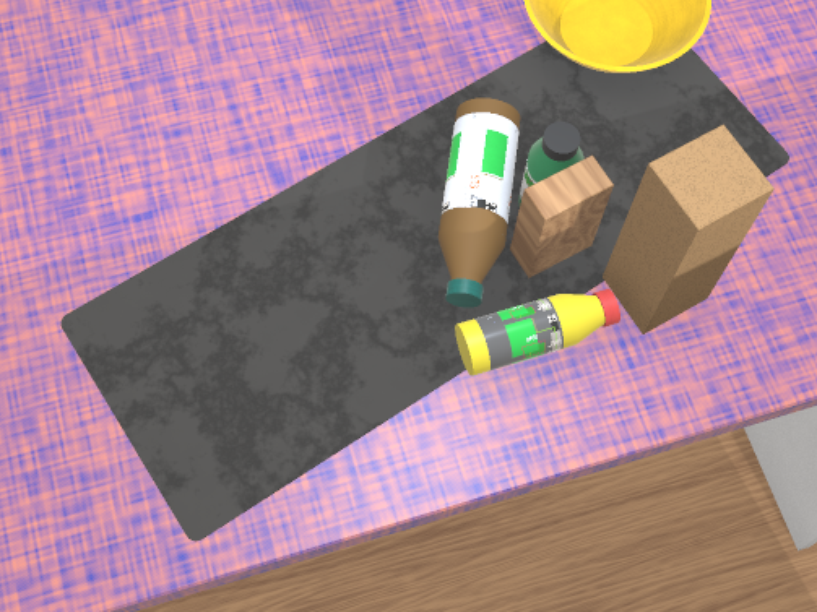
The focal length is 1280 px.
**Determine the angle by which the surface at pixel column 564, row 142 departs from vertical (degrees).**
90

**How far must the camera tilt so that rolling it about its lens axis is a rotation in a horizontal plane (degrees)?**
23

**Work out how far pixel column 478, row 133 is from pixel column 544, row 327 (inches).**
7.1

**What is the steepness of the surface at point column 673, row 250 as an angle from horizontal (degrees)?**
90

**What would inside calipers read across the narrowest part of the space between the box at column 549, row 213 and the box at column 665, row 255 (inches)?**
1.2

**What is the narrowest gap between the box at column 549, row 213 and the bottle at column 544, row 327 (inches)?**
1.2

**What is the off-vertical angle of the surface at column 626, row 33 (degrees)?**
90

